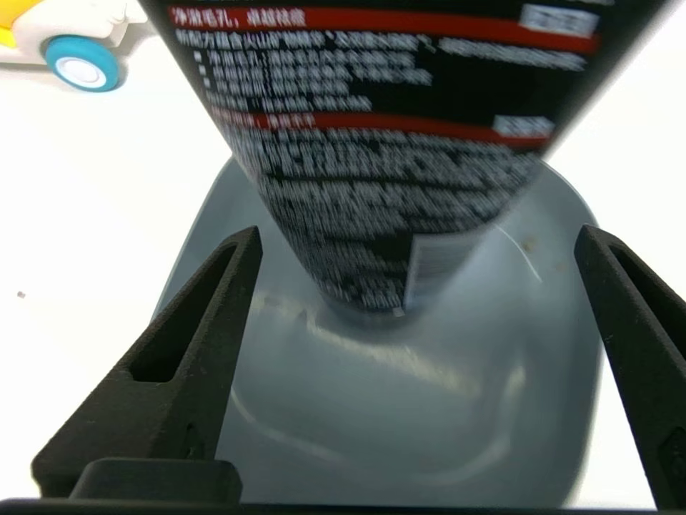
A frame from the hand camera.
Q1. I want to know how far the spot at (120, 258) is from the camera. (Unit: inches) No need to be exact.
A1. 7

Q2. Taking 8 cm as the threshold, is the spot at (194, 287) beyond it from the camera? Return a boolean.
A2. true

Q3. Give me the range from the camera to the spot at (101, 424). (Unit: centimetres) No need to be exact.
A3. 7

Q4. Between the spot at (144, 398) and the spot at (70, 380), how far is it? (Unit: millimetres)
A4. 109

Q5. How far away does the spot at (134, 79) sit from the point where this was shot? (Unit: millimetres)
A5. 210

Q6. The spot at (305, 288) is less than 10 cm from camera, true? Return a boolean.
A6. false

